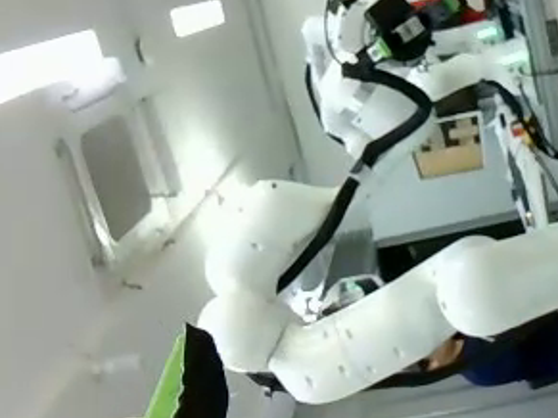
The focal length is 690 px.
> Would the spot at pixel (384, 158) be farther from the viewpoint than the spot at pixel (511, 399)? (yes/no)
No.
> Depth estimate for the spot at pixel (441, 194), please. No need to be exact. Reply in plain English.
About 5.3 metres.
> delta depth the spot at pixel (144, 369) vs the spot at pixel (20, 98)? No need to be exact. Reply in plain English.
The spot at pixel (144, 369) is farther by 0.4 metres.
